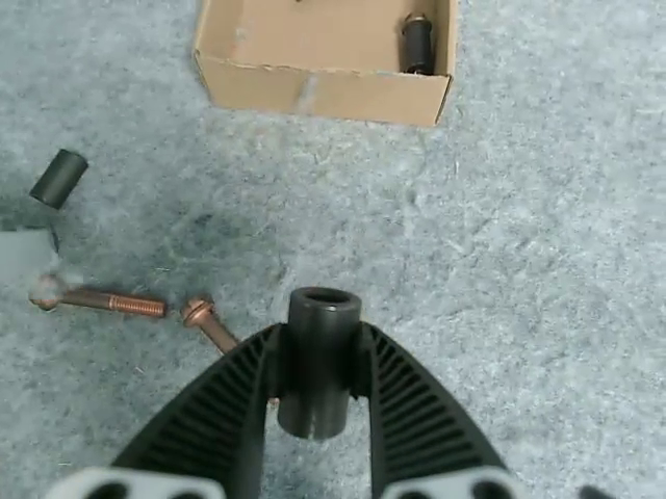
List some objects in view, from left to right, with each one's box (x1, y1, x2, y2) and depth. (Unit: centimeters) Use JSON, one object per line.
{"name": "copper bolt", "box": [29, 275, 166, 318], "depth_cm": 26.9}
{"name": "copper bolt", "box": [181, 297, 239, 353], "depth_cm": 26.1}
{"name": "cardboard box", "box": [194, 0, 456, 126], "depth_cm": 32.7}

